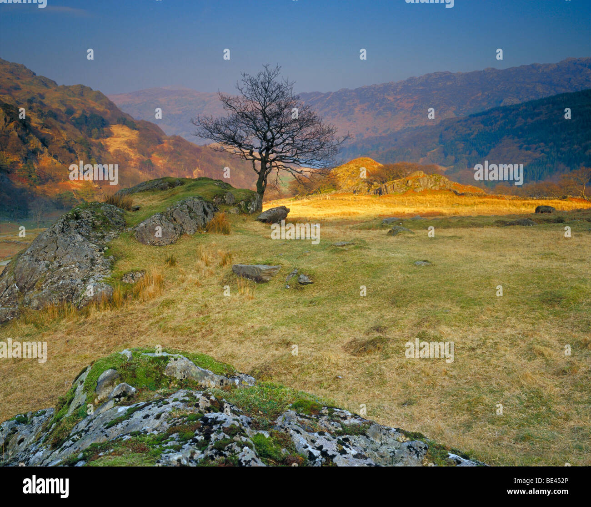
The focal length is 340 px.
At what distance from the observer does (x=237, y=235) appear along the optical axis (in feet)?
69.7

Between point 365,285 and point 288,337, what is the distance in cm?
440

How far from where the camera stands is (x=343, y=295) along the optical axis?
43.2ft

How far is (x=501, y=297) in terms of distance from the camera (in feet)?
36.2

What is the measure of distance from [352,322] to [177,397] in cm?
793

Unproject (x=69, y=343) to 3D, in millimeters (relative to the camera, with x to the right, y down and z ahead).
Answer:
(-7676, 3047, 11445)

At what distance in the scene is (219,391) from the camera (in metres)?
4.91

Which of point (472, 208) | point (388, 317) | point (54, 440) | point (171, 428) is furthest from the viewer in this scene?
point (472, 208)

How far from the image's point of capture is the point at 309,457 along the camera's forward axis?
3170 millimetres

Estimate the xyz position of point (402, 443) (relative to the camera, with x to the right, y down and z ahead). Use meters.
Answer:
(1.18, 2.09, 3.72)

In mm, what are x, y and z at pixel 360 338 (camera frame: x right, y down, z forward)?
(1957, 2561, 10188)

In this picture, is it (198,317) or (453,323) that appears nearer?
(453,323)

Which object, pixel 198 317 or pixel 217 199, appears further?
pixel 217 199

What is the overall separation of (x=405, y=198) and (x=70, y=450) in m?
52.1

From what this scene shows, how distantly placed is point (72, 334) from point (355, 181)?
71.9 metres

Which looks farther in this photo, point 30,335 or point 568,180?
point 568,180

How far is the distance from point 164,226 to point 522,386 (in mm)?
16945

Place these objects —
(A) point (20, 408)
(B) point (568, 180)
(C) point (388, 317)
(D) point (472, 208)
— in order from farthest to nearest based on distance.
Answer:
1. (B) point (568, 180)
2. (D) point (472, 208)
3. (C) point (388, 317)
4. (A) point (20, 408)

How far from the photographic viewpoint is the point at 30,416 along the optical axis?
18.6 ft

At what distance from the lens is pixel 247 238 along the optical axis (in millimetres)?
20562

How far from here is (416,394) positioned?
7.49 meters

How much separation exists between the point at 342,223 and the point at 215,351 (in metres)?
22.6

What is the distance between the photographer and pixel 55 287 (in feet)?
44.4
